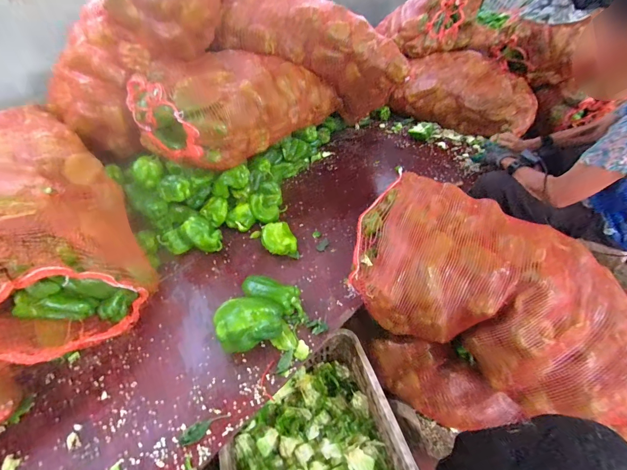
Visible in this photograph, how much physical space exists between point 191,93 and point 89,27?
36.2 cm

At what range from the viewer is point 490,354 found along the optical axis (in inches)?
27.71

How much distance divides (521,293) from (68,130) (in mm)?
1223

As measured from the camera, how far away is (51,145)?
0.781 m

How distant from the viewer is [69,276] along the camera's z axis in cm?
67.2

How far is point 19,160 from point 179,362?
0.571 metres

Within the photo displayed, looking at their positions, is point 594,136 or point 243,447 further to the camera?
point 594,136

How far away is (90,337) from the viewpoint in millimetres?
643

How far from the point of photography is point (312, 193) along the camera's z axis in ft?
3.925

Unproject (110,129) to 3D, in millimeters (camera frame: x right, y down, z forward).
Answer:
(-647, -337, 1015)

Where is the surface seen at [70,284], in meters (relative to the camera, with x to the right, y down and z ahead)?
(-0.545, 0.111, 0.712)

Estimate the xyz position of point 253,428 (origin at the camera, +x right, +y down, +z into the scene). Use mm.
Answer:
(-139, 450, 738)

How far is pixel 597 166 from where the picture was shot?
0.828 meters

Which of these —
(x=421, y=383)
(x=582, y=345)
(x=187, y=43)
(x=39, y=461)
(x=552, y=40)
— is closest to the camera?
(x=39, y=461)

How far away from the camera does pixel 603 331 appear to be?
661mm

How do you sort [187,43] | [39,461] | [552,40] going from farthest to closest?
[552,40] > [187,43] > [39,461]

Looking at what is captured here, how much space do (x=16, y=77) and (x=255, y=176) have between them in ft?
2.766

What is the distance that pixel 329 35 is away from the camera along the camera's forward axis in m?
1.069

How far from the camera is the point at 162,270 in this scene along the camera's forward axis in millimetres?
912

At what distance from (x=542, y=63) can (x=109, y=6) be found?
62.06 inches

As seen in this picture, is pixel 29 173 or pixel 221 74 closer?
pixel 29 173

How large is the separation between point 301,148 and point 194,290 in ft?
2.501

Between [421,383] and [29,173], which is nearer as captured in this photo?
[29,173]
